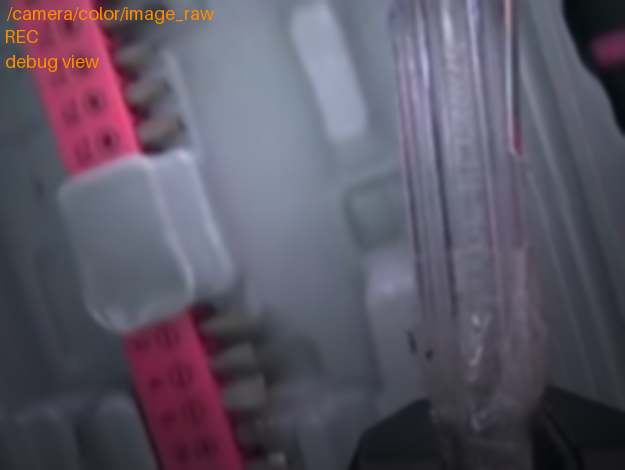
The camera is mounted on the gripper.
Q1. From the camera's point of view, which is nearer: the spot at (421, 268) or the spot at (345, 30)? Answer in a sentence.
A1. The spot at (421, 268) is in front.

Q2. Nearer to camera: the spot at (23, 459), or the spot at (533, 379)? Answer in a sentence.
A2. The spot at (533, 379) is nearer the lens.

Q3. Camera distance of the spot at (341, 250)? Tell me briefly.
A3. About 173 mm from the camera.

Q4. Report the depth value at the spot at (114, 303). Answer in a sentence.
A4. I'd estimate 174 mm.

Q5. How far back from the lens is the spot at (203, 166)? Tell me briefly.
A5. About 178 mm from the camera.

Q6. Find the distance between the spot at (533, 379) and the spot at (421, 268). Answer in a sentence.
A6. It comes to 17 mm.

